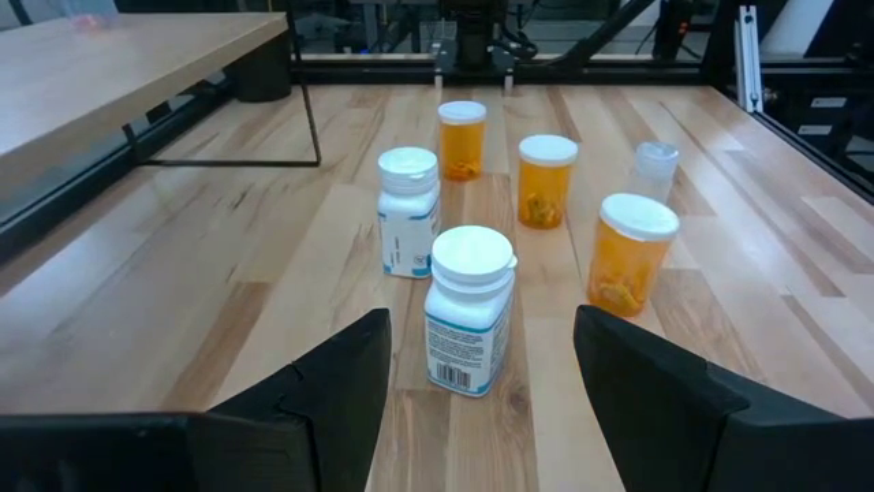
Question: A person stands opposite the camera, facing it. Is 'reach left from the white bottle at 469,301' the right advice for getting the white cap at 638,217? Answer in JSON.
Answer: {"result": "yes"}

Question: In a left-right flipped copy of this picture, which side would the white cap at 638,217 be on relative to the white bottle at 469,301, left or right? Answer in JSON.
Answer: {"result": "left"}

